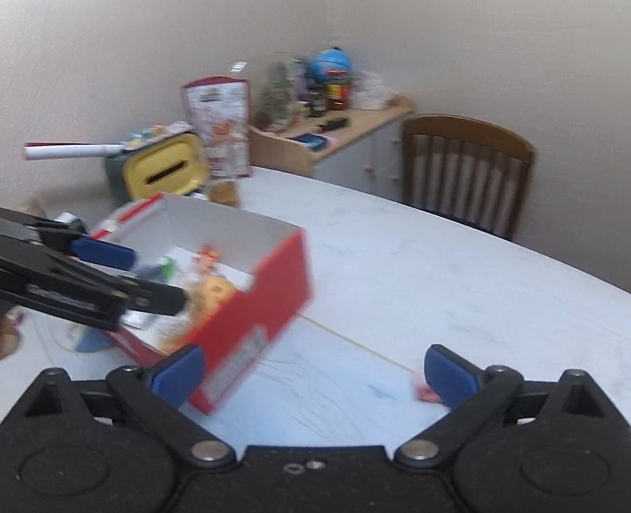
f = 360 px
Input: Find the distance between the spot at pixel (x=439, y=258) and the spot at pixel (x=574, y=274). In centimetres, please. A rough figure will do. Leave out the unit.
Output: 23
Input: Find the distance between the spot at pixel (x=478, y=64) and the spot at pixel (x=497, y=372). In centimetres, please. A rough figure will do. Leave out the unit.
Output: 114
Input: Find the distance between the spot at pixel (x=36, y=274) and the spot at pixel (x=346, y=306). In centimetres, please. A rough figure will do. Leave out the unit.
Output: 37
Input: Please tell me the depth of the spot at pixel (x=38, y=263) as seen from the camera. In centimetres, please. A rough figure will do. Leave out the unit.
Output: 13
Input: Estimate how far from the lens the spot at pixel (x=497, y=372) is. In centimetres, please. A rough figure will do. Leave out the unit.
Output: 9
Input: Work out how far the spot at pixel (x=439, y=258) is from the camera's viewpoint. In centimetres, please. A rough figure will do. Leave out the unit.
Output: 51
